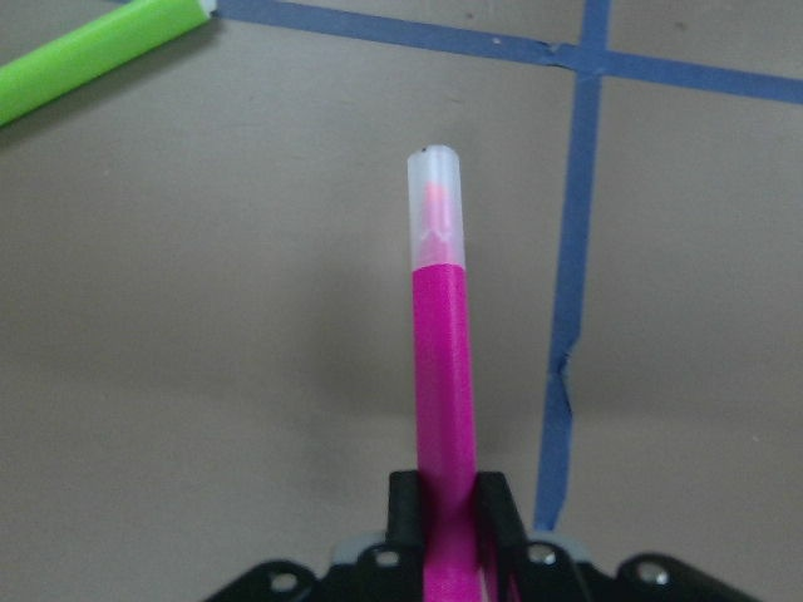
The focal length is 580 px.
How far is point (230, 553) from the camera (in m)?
0.18
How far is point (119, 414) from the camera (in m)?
0.19
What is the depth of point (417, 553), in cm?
12.0
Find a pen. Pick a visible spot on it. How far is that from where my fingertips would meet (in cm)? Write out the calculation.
Where the fingertips would meet: pixel (446, 511), depth ≈ 16.0 cm
Pen: pixel (444, 398), depth ≈ 15.3 cm
Forward = object depth - fingertip depth = 15.3 - 16.0 = -0.7 cm
Right of the fingertips ≈ -0.1 cm
Down from the fingertips ≈ -3.2 cm
Straight-line distance = √(forward² + right² + down²) = √((-0.7)² + (-0.1)² + (-3.2)²) = 3.3 cm
